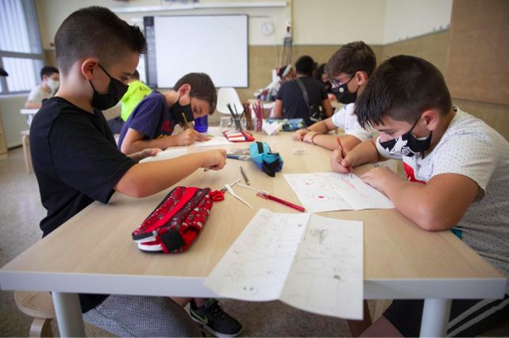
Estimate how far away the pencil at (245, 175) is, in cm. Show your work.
Edge pixels: (239, 166), (249, 185)
Real span parallel to the image plane ≈ 7.0 cm
Span in the image = √((249 − 239)² + (185 − 166)²) = 21 px
Focal length ≈ 320 px
Distance = focal length × real span / span in the image = 320 × 7.0 / 21 = 106.7 cm
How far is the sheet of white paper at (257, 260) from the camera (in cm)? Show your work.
Edge pixels: (272, 211), (238, 300)
Real span parallel to the image plane ≈ 17.5 cm
Span in the image = √((272 − 238)² + (300 − 211)²) = 95 px
Distance = focal length × real span / span in the image = 320 × 17.5 / 95 = 58.9 cm
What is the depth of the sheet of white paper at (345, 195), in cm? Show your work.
Edge pixels: (283, 175), (393, 207)
Real span parallel to the image plane ≈ 32.8 cm
Span in the image = √((393 − 283)² + (207 − 175)²) = 115 px
Distance = focal length × real span / span in the image = 320 × 32.8 / 115 = 91.3 cm
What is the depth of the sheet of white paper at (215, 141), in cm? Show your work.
Edge pixels: (193, 145), (232, 142)
Real span parallel to the image plane ≈ 20.3 cm
Span in the image = √((232 − 193)² + (145 − 142)²) = 39 px
Distance = focal length × real span / span in the image = 320 × 20.3 / 39 = 166.6 cm
